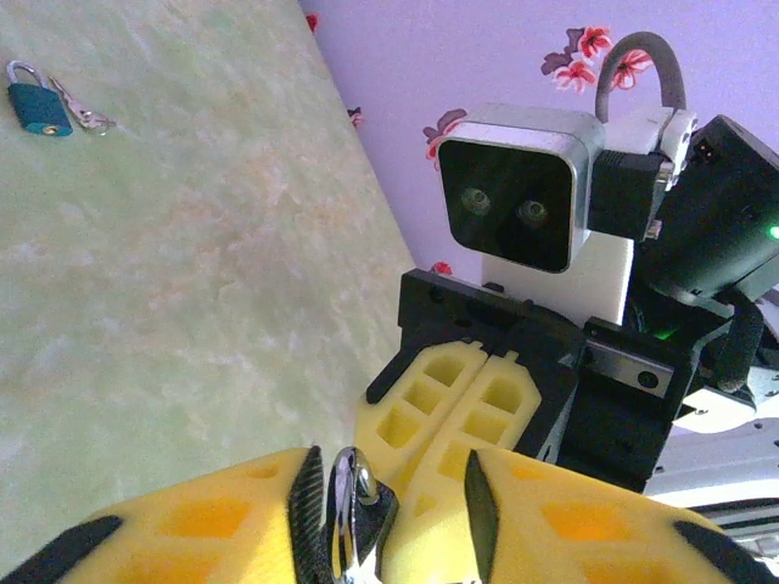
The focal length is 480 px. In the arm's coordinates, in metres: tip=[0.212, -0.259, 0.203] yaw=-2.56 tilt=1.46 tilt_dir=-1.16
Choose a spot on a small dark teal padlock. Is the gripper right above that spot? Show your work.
Small dark teal padlock: pixel (41, 114)
Spot straight below the gripper: (349, 456)
Gap right in the image ≈ -0.099 m
Gap up in the image ≈ 0.205 m
Image right, in the arm's axes = (cos(yaw), sin(yaw)) = (cos(-2.56), sin(-2.56)) = (-0.836, -0.549)
Image up, in the arm's axes = (-sin(yaw), cos(yaw)) = (0.549, -0.836)
Move = gap right × image right + gap up × image up = -0.099 × (-0.836, -0.549) + 0.205 × (0.549, -0.836) = (0.195, -0.117) m
Target = tip + move = (0.212, -0.259) + (0.195, -0.117) = (0.407, -0.376) m
Distance to move = √(0.195² + (-0.117)²) = 0.227 m
Lined up (within 0.02 m)? 0.227 ≥ 0.02, so no
